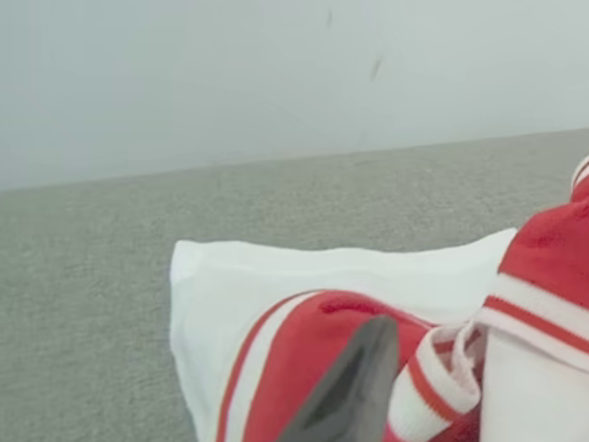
the surface at <70, 158> depth from viewpoint ... 21 inches
the surface at <401, 169> depth from viewpoint ... 14 inches
the surface at <194, 111> depth from viewpoint ... 21 inches
the surface at <170, 122> depth from viewpoint ... 21 inches
the surface at <280, 69> depth from viewpoint ... 20 inches
the surface at <114, 44> depth from viewpoint ... 19 inches
